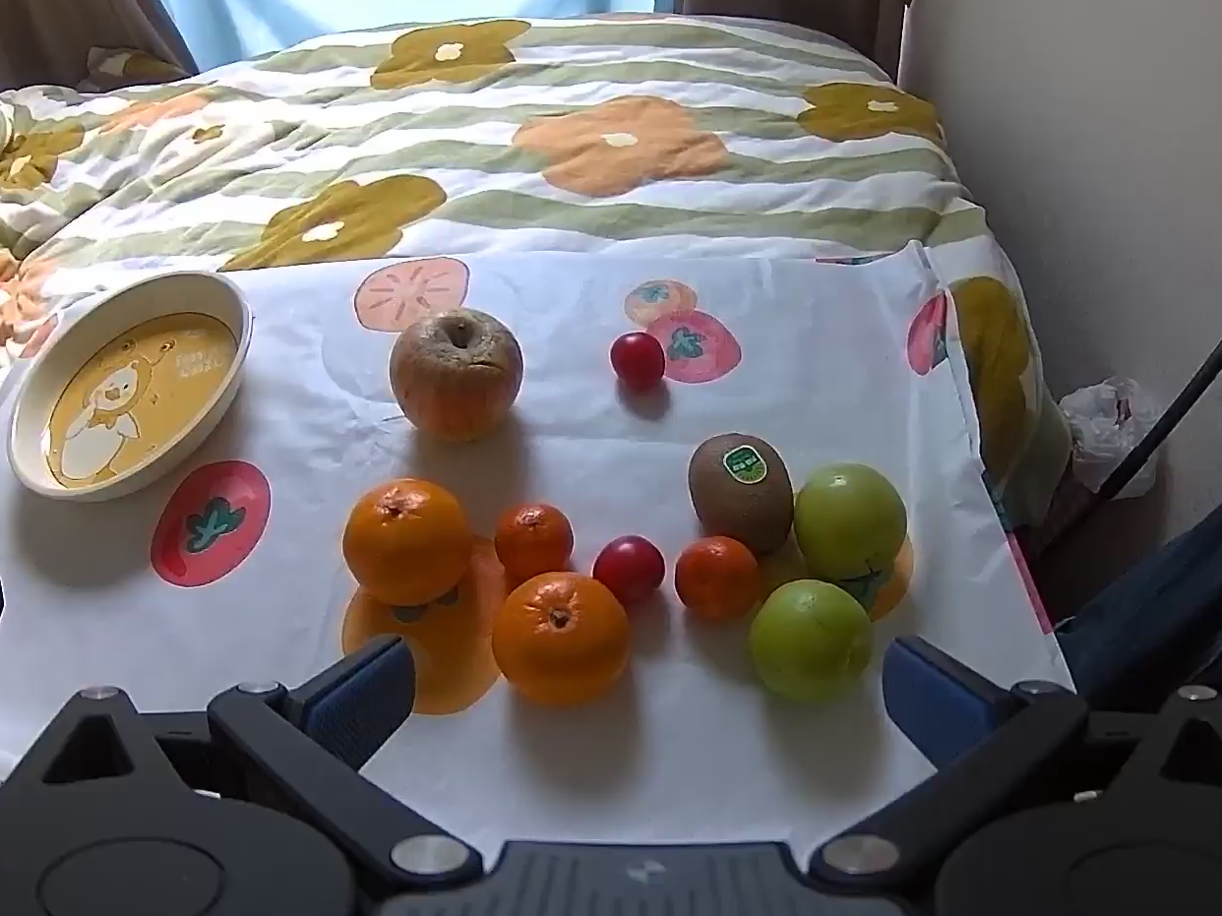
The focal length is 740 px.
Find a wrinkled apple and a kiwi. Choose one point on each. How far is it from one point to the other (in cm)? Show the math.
Wrinkled apple: pixel (457, 373), depth ≈ 35.3 cm
Kiwi: pixel (739, 491), depth ≈ 34.2 cm
Difference across the image ≈ 14.9 cm
Depth difference = 35.3 - 34.2 = 1.1 cm
Distance = √(difference across the image² + depth difference²) = √(14.9² + 1.1²) = 14.9 cm
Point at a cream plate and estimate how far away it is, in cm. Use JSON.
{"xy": [132, 386], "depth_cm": 41.5}
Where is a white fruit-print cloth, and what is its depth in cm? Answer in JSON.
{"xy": [319, 415], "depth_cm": 40.9}
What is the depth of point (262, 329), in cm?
45.3
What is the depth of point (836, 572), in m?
0.33
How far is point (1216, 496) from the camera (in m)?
0.64
